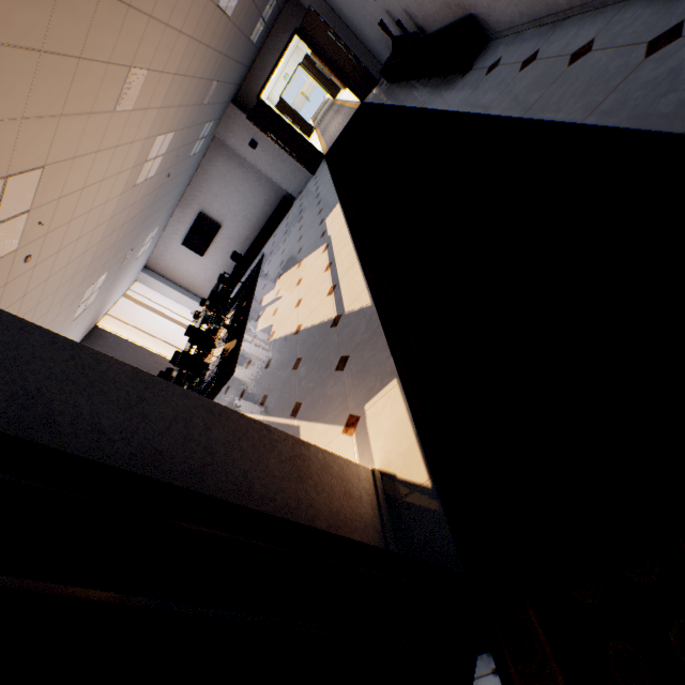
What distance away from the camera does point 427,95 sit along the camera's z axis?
210 inches

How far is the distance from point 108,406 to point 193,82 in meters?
6.56

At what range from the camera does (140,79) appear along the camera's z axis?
12.8ft

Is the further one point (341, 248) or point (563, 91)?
point (341, 248)

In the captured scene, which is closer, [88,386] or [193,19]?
[88,386]

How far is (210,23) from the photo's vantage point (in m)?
4.90

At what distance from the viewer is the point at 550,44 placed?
3066 mm

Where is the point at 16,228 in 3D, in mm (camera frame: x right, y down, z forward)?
(-3152, -1102, 3312)

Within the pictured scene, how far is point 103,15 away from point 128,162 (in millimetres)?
2679

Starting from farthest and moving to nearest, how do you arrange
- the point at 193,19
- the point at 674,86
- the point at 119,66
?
the point at 193,19 → the point at 119,66 → the point at 674,86

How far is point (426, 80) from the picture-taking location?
5.82 meters

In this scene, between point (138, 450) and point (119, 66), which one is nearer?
point (138, 450)

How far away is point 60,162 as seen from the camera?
132 inches

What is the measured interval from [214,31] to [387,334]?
5801 mm

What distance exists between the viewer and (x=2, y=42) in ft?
6.67

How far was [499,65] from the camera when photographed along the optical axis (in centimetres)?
373

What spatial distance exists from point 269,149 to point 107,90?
7992 mm

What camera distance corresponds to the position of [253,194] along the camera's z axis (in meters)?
11.7

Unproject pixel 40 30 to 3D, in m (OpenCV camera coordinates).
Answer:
(-1.97, -2.04, 2.23)

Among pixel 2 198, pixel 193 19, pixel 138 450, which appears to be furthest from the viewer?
pixel 193 19

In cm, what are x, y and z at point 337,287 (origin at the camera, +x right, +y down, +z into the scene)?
(-6, -70, 433)

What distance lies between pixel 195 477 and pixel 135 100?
4.78 meters

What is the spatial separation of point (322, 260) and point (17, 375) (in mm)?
4585
